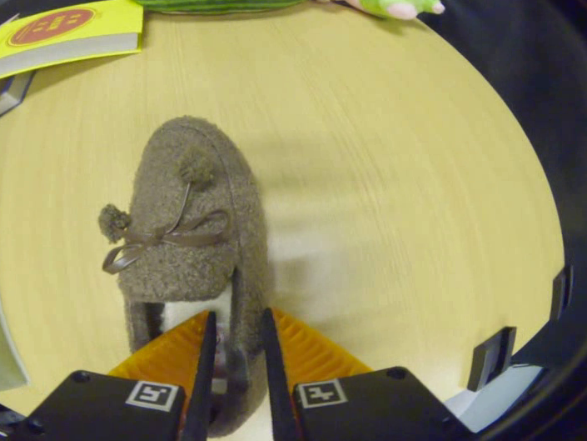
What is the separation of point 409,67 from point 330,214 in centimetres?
25.6

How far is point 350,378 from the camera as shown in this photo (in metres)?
0.077

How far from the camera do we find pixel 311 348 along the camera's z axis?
11.0 cm

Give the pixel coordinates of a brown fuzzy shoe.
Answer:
(187, 234)

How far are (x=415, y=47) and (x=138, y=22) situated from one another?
39.4cm

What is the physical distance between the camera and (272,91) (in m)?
0.227

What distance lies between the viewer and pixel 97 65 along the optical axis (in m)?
0.220

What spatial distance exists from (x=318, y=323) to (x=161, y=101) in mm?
264

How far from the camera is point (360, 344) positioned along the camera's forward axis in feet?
0.575

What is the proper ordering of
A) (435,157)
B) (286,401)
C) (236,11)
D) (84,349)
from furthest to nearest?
(236,11) → (435,157) → (84,349) → (286,401)

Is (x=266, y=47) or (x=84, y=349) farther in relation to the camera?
(x=266, y=47)

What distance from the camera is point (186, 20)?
0.833 ft

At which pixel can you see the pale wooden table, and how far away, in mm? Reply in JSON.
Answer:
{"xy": [379, 151], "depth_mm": 218}

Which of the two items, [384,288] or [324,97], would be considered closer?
[384,288]

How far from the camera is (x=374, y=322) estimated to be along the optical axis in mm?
181

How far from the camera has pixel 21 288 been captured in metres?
0.147

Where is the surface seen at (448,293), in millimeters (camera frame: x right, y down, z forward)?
(137, 73, 193)

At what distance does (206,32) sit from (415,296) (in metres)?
0.400

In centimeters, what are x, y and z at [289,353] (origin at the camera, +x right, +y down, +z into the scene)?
(0.1, 6.7, 10.5)
